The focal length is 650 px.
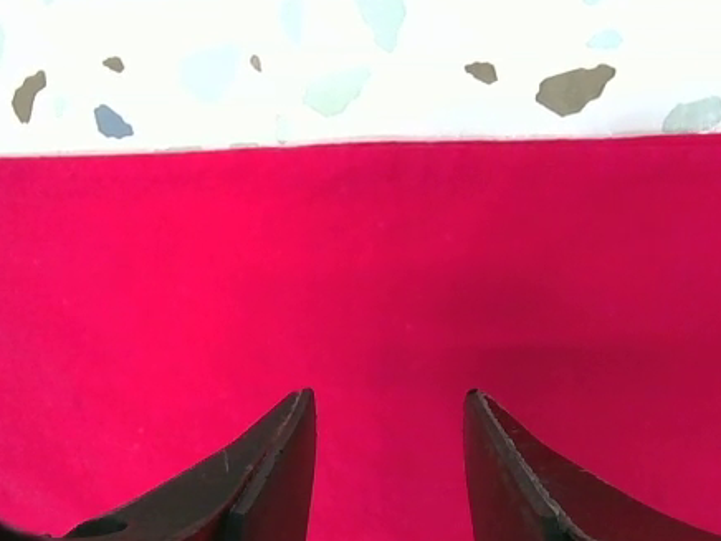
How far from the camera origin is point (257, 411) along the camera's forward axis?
20.9 centimetres

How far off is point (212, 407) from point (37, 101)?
0.118 meters

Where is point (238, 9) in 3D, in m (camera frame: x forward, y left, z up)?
(0.196, 0.035, 0.075)

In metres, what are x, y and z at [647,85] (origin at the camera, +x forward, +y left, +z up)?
(0.159, -0.070, 0.045)

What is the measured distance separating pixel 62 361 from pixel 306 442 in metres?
0.144

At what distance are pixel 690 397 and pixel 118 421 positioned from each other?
0.608 ft

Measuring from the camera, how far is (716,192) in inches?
6.09

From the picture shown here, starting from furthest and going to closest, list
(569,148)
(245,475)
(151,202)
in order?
(151,202), (569,148), (245,475)

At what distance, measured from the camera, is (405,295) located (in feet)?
0.611

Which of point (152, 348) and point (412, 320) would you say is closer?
point (412, 320)

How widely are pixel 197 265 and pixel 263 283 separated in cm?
2.4

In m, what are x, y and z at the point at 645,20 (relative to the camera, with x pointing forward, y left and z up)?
(0.158, -0.069, 0.060)

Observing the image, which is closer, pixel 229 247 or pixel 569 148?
pixel 569 148

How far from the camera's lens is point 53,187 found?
0.227 m

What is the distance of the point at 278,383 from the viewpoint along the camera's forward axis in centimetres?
20.5

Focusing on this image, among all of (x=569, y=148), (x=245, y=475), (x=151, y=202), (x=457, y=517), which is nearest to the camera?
(x=245, y=475)

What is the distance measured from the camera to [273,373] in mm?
205

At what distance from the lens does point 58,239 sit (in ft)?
0.751

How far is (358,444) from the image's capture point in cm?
19.8

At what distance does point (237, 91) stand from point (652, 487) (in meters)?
0.163

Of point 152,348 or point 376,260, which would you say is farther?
point 152,348

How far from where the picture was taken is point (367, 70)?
0.605 feet

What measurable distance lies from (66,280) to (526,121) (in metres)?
0.162
